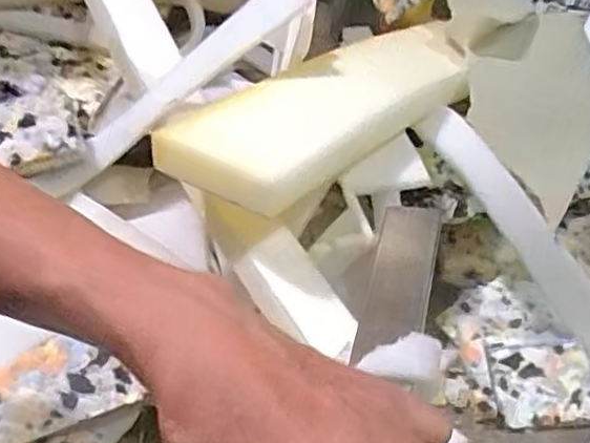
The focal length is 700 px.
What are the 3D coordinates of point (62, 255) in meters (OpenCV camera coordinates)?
(-0.093, 0.015, 0.290)

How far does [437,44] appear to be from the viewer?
29.51 inches

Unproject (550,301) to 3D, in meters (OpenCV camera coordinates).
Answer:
(0.256, 0.081, 0.673)

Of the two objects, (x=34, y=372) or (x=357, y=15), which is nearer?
(x=34, y=372)

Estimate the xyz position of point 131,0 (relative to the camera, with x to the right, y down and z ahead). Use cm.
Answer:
(-14.7, -19.9, 68.8)

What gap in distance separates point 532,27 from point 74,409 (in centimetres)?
61.1

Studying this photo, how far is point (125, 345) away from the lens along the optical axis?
0.866 feet

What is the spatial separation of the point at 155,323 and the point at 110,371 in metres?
0.312

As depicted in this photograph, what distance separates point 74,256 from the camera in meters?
0.290

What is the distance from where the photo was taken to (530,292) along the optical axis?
2.232 feet

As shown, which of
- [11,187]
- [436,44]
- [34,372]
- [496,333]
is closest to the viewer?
[11,187]

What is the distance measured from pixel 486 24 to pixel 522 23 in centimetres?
4.0

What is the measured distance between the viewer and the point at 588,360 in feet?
2.053

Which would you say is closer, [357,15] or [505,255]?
[505,255]

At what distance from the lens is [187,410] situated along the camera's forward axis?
24.2 centimetres

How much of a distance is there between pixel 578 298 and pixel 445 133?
8.27 inches

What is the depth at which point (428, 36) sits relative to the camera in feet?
2.556

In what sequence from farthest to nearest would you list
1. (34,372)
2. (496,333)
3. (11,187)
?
(496,333) > (34,372) > (11,187)

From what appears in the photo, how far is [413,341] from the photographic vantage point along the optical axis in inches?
11.79

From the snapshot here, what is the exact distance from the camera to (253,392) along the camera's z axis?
0.799 ft

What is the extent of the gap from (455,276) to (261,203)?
1.037 ft

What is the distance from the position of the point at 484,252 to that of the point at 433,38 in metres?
0.238
